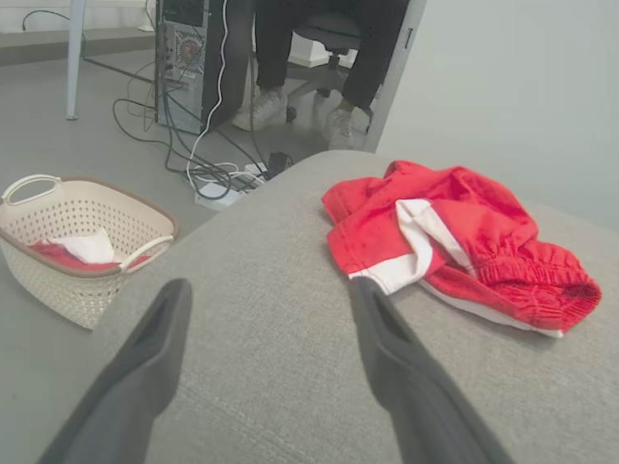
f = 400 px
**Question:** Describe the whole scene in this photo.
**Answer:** A crumpled red and white garment lies on a grey fabric surface in front of two dark gripper fingers. To the left, a cream basket with red and white cloth inside stands on a grey floor. In the background, tangled cables run near a computer tower, and the legs of a person in dark trousers and light shoes are visible by an office chair.

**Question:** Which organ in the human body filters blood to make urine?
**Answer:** The kidney

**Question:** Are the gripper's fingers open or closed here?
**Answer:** The gripper is open, with its two dark fingers spread well apart.

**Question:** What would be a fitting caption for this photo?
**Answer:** A robot gripper reaches over a grey padded surface where a crumpled piece of clothing lies, with a basket on the floor nearby.

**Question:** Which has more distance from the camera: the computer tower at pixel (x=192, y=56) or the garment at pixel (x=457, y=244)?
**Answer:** the computer tower

